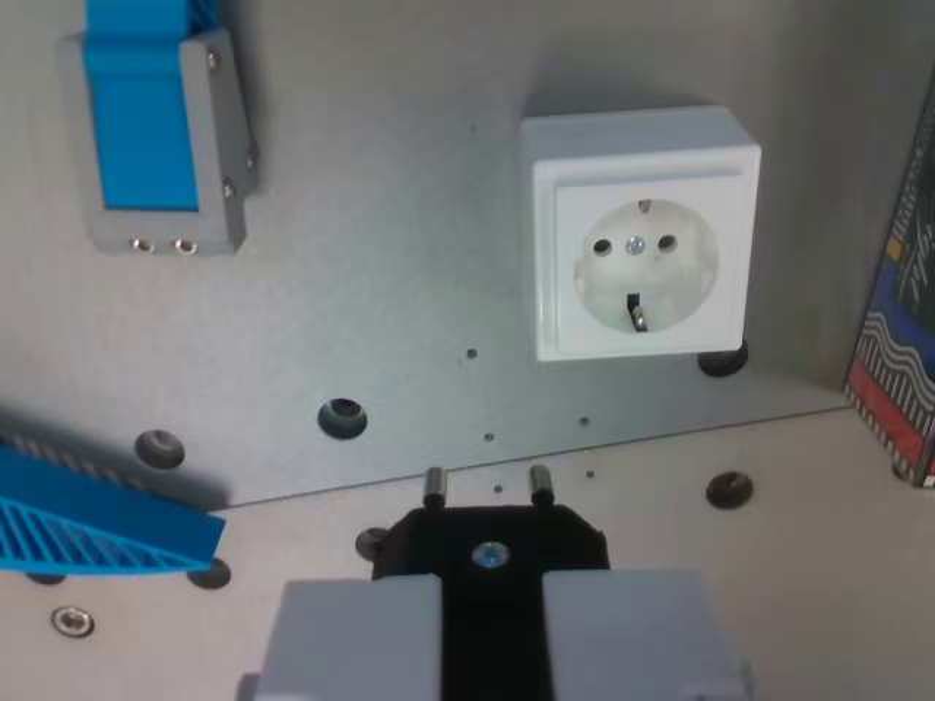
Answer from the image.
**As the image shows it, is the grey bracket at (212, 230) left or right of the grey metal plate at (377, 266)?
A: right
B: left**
B

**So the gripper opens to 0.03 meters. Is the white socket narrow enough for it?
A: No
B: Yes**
A

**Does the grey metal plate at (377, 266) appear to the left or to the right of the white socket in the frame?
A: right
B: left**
B

